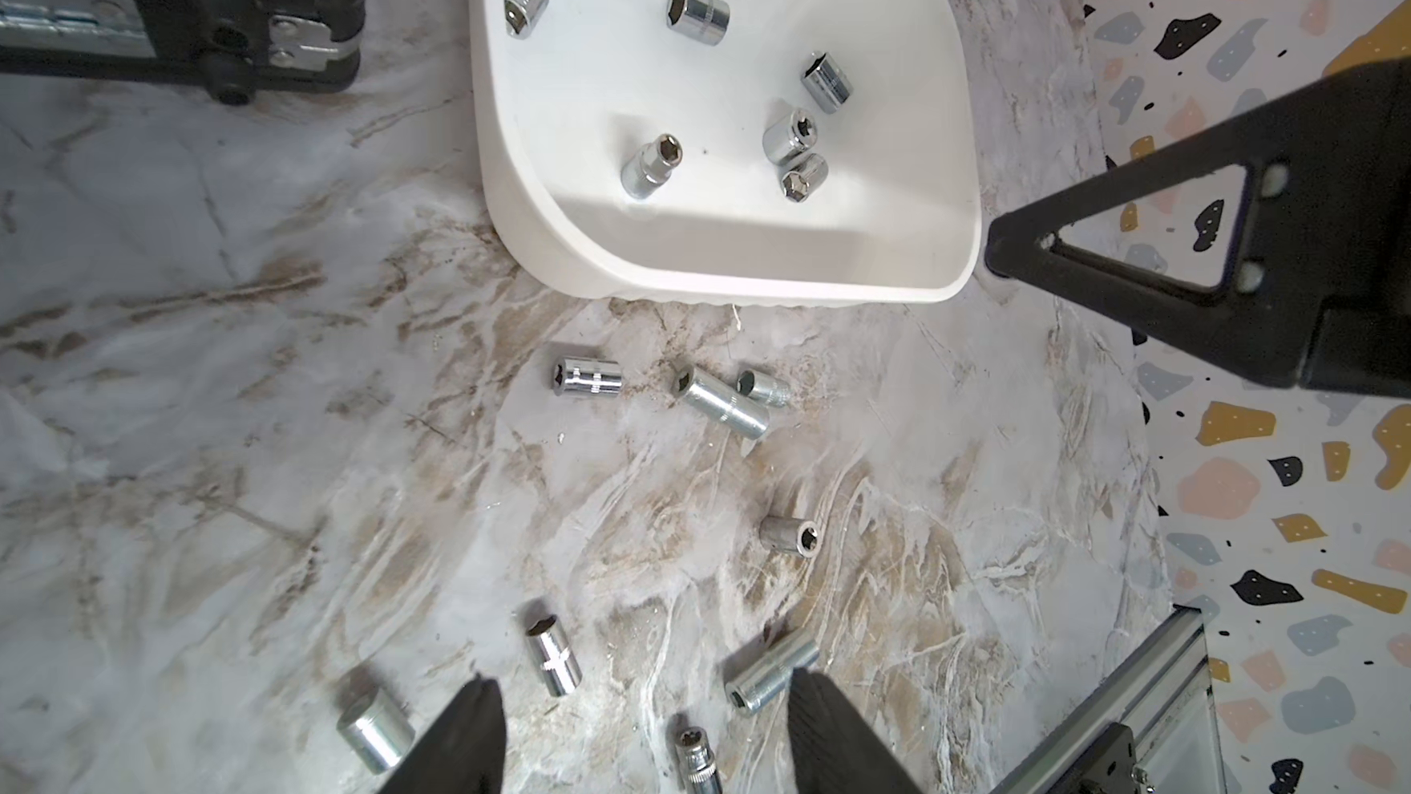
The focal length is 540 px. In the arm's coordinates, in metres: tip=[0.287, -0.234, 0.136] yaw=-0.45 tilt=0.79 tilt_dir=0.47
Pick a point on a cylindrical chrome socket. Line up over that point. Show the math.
Cylindrical chrome socket: pixel (703, 392)
Going straight down, the gripper lands at: (474, 583)
Error right in the picture ~ 0.092 m
Error up in the picture ~ 0.071 m
Picture right, in the arm's axes = (cos(yaw), sin(yaw)) = (cos(-0.45), sin(-0.45)) = (0.900, -0.435)
Picture up, in the arm's axes = (-sin(yaw), cos(yaw)) = (0.435, 0.900)
Move = error right * picture right + error up * picture up = 0.092 * (0.900, -0.435) + 0.071 * (0.435, 0.900) = (0.114, 0.024) m
Goal = tip + move = (0.287, -0.234) + (0.114, 0.024) = (0.401, -0.210) m
Length of the move = sqrt(0.114**2 + 0.024**2) = 0.116 m
Lined up already (within 0.02 m)? 0.116 >= 0.02, so no
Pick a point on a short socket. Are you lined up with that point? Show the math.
Short socket: pixel (554, 656)
Going straight down, the gripper lands at: (474, 583)
Error right in the picture ~ 0.026 m
Error up in the picture ~ -0.025 m
Picture right, in the arm's axes = (cos(yaw), sin(yaw)) = (cos(-0.45), sin(-0.45)) = (0.900, -0.435)
Picture up, in the arm's axes = (-sin(yaw), cos(yaw)) = (0.435, 0.900)
Move = error right * picture right + error up * picture up = 0.026 * (0.900, -0.435) + (-0.025) * (0.435, 0.900) = (0.013, -0.034) m
Goal = tip + move = (0.287, -0.234) + (0.013, -0.034) = (0.300, -0.268) m
Length of the move = sqrt(0.013**2 + (-0.034)**2) = 0.036 m
Lined up (within 0.02 m)? 0.036 >= 0.02, so no
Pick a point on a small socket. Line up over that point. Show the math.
Small socket: pixel (805, 179)
Going straight down, the gripper lands at: (474, 583)
Error right in the picture ~ 0.156 m
Error up in the picture ~ 0.181 m
Picture right, in the arm's axes = (cos(yaw), sin(yaw)) = (cos(-0.45), sin(-0.45)) = (0.900, -0.435)
Picture up, in the arm's axes = (-sin(yaw), cos(yaw)) = (0.435, 0.900)
Move = error right * picture right + error up * picture up = 0.156 * (0.900, -0.435) + 0.181 * (0.435, 0.900) = (0.219, 0.095) m
Goal = tip + move = (0.287, -0.234) + (0.219, 0.095) = (0.506, -0.139) m
Length of the move = sqrt(0.219**2 + 0.095**2) = 0.239 m
Lined up already (within 0.02 m)? 0.239 >= 0.02, so no
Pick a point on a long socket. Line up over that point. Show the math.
Long socket: pixel (762, 680)
Going straight down, the gripper lands at: (474, 583)
Error right in the picture ~ 0.126 m
Error up in the picture ~ -0.049 m
Picture right, in the arm's axes = (cos(yaw), sin(yaw)) = (cos(-0.45), sin(-0.45)) = (0.900, -0.435)
Picture up, in the arm's axes = (-sin(yaw), cos(yaw)) = (0.435, 0.900)
Move = error right * picture right + error up * picture up = 0.126 * (0.900, -0.435) + (-0.049) * (0.435, 0.900) = (0.092, -0.099) m
Goal = tip + move = (0.287, -0.234) + (0.092, -0.099) = (0.379, -0.333) m
Length of the move = sqrt(0.092**2 + (-0.099)**2) = 0.135 m
Lined up already (within 0.02 m)? 0.135 >= 0.02, so no
